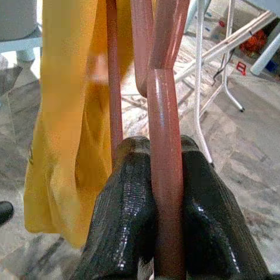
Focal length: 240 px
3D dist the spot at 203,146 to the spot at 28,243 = 0.784 meters
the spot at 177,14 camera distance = 0.060 meters
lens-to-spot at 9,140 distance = 0.930 meters
